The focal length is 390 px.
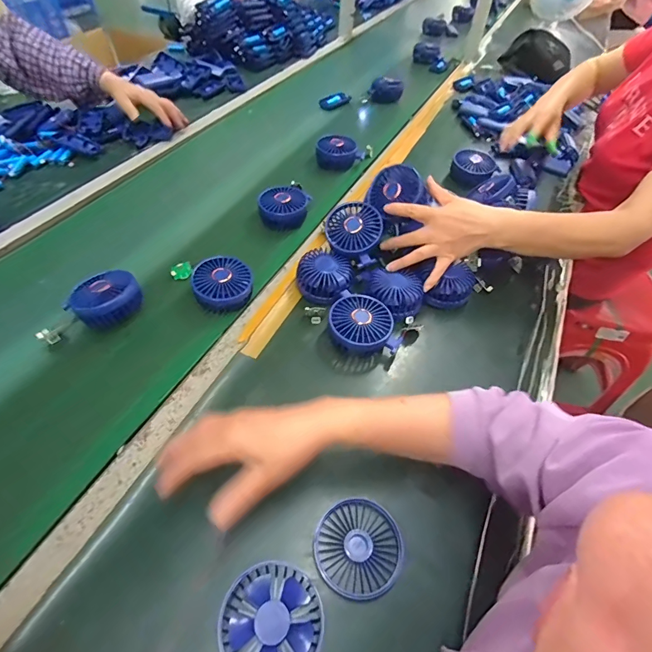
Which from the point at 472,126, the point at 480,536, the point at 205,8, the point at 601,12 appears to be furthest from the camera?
the point at 601,12

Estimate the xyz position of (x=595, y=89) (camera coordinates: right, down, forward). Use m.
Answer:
(0.578, -0.505, 0.839)

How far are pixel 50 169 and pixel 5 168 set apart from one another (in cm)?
7.9

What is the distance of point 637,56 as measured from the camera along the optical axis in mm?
768

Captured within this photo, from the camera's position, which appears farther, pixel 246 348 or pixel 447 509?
pixel 246 348

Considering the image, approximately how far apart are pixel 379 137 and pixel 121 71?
0.664 metres

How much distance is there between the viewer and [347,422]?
1.211 ft

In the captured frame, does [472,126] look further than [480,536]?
Yes

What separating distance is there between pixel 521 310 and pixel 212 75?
974mm

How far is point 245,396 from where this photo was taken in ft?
1.589

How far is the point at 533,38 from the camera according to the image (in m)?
1.140

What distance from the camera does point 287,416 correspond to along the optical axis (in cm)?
36.1

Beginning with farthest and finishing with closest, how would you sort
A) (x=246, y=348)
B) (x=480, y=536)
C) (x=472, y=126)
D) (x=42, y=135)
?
(x=472, y=126), (x=42, y=135), (x=246, y=348), (x=480, y=536)

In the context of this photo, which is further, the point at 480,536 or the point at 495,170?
the point at 495,170

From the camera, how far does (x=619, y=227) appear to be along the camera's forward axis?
1.803 feet

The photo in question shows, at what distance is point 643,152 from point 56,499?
99.6 cm

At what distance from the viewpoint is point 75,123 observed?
0.831m

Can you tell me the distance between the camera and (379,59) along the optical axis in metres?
1.321

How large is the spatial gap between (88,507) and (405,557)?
32.7 cm

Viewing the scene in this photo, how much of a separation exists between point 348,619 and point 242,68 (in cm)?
126.5

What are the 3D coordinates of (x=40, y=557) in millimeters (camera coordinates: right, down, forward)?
(-272, 220, 373)

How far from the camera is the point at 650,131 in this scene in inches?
24.88

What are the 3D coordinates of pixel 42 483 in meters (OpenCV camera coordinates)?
(-0.352, 0.195, 0.487)
